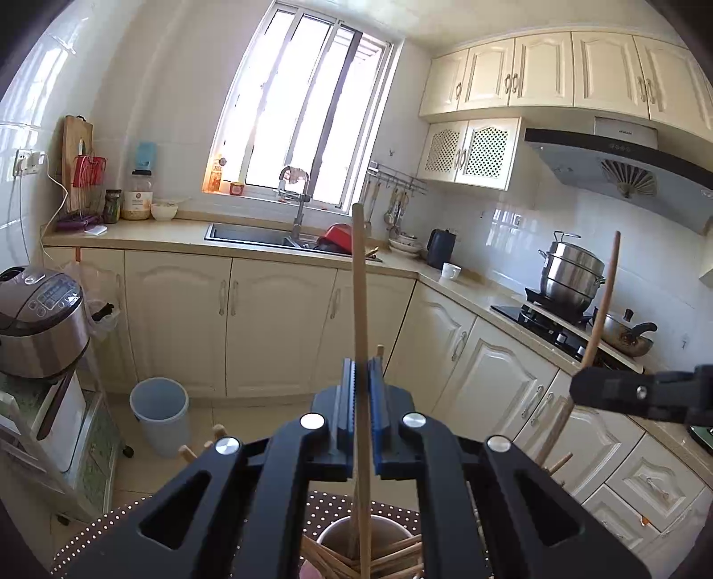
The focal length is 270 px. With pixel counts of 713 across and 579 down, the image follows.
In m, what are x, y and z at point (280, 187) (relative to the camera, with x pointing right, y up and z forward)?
(-0.454, 0.638, 1.450)

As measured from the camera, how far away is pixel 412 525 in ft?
0.798

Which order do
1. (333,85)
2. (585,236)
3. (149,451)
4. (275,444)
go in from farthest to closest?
(333,85) > (585,236) > (149,451) > (275,444)

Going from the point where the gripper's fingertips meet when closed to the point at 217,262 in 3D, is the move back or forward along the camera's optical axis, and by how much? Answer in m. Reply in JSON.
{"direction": "forward", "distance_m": 0.747}

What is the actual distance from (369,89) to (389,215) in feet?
2.989

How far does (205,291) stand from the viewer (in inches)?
35.25

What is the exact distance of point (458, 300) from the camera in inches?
42.91

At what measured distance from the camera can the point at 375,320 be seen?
1.310 metres

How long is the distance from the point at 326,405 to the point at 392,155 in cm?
180.0

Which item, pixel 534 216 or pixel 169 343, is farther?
pixel 534 216

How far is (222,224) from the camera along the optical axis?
127.2 centimetres

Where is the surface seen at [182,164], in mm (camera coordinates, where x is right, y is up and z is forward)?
(-897, 680, 1060)

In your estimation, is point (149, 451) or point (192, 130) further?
point (192, 130)

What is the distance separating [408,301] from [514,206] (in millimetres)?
891

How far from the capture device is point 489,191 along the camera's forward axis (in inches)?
52.06

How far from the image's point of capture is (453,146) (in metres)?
1.433

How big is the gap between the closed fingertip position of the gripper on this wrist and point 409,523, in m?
0.275

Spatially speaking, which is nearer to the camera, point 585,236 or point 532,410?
point 532,410

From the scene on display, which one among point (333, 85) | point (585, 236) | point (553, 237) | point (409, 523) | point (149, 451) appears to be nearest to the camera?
point (409, 523)

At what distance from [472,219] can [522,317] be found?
2.995 ft

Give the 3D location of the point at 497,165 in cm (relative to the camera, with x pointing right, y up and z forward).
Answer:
(71.8, 68.4, 116.8)

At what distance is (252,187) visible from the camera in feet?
4.565

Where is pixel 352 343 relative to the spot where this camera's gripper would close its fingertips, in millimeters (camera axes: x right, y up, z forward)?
(-28, -184, 1176)

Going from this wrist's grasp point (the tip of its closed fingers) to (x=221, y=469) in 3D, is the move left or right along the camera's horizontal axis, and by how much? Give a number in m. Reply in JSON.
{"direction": "left", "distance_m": 0.035}

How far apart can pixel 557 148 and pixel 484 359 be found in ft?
3.004

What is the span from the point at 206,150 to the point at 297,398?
136.7 centimetres

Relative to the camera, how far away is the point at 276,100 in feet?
4.094
